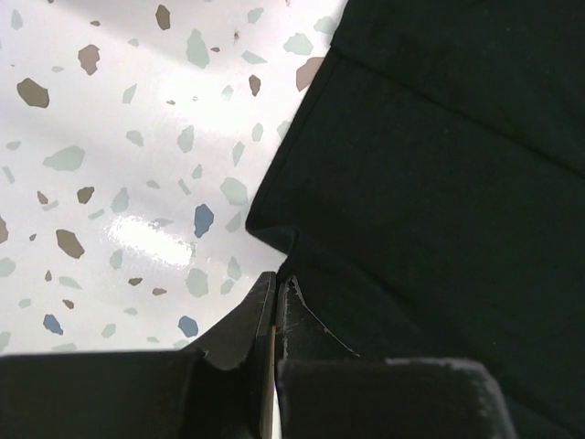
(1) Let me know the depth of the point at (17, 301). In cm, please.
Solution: About 22.7 cm
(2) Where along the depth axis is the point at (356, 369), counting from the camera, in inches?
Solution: About 1.3 in
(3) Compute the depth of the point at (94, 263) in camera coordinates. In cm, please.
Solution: About 22.9 cm
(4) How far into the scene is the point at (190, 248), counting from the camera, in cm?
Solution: About 23.3 cm
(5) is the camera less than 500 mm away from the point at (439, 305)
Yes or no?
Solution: Yes
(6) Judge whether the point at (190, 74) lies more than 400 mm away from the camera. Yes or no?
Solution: No
